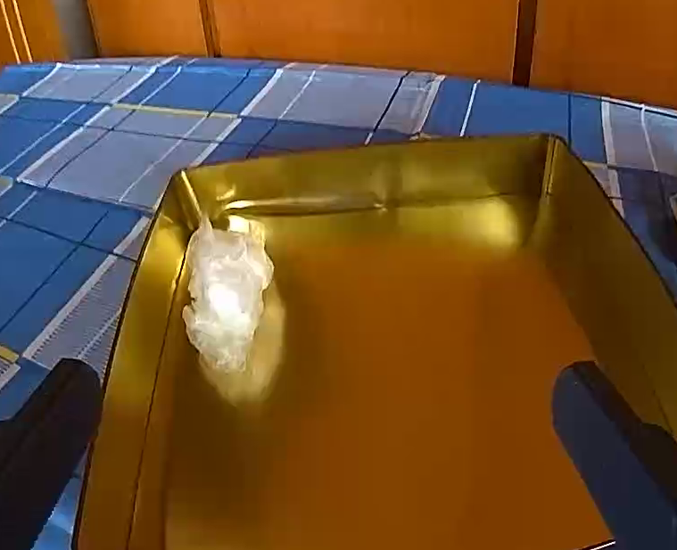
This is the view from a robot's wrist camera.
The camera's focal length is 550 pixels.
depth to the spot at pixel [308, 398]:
28.8 cm
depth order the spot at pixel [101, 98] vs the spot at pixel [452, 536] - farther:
the spot at pixel [101, 98]
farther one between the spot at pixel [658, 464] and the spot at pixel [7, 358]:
the spot at pixel [7, 358]
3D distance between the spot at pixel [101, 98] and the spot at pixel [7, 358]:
38.0 cm
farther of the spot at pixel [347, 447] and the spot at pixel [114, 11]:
the spot at pixel [114, 11]
